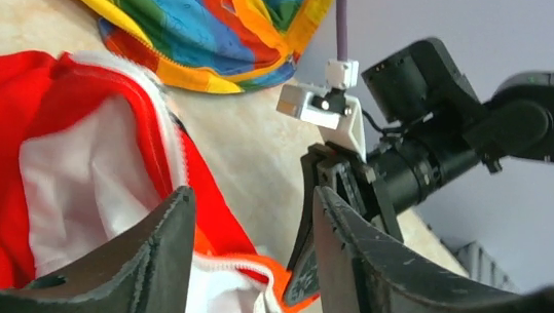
Seen from the camera, pixel 480,294 lies at a depth of 6.8 cm.
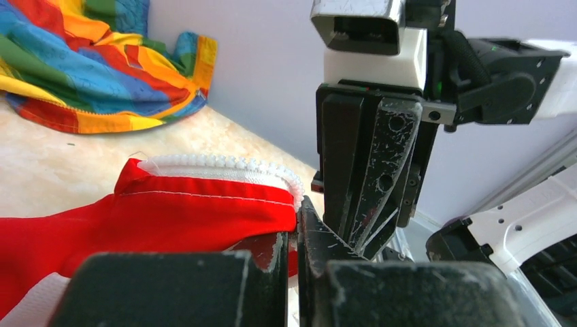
Seen from the camera, pixel 541,122 lies at a depth of 61.6 cm.
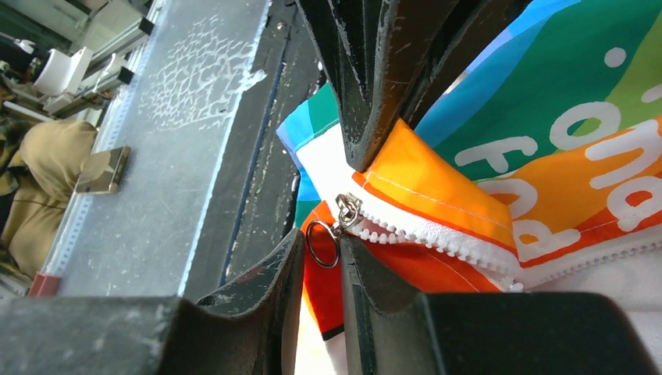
Seen from the camera, pixel 186,48 lies at a depth of 55.3 cm.
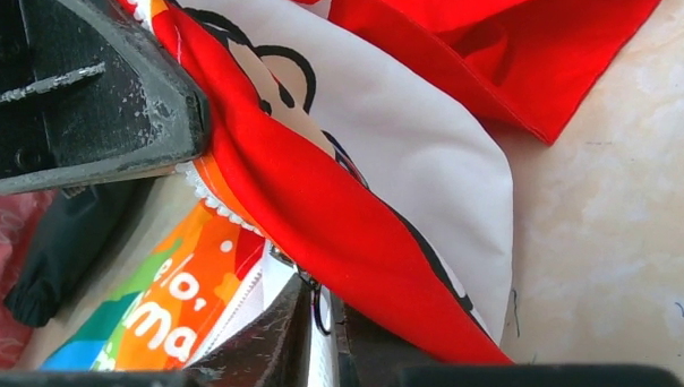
Seen from the camera, pixel 349,78 lies at a depth of 16.8 cm.
